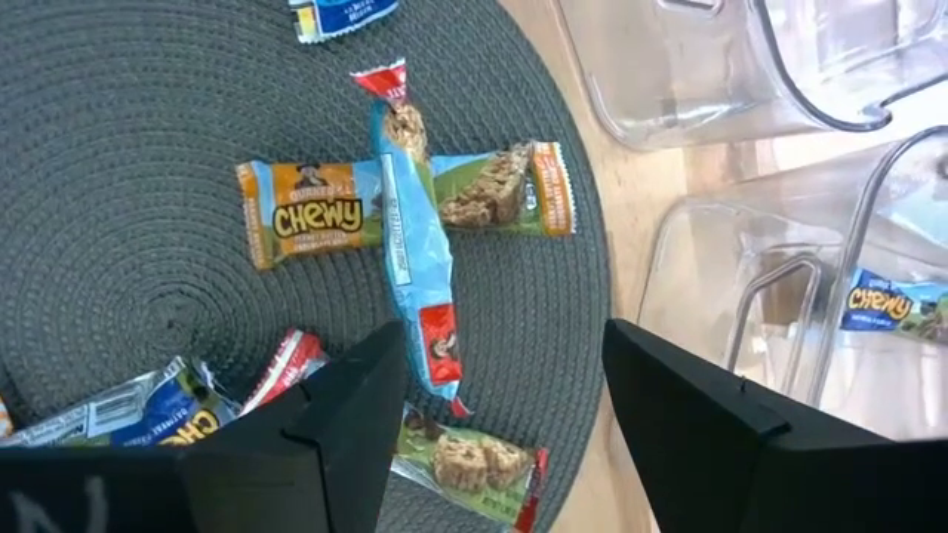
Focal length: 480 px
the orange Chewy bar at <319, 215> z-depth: 183mm
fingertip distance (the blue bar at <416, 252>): 67mm
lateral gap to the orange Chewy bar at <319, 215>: left 69mm
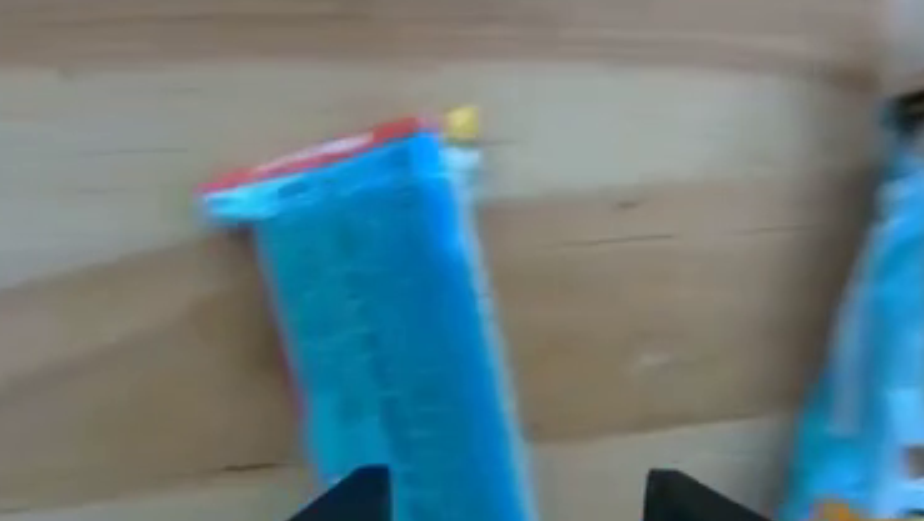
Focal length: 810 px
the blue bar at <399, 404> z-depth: 122mm
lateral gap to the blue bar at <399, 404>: left 17mm
